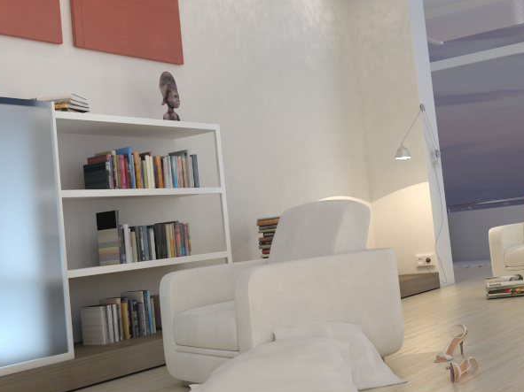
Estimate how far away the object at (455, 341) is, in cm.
394.8
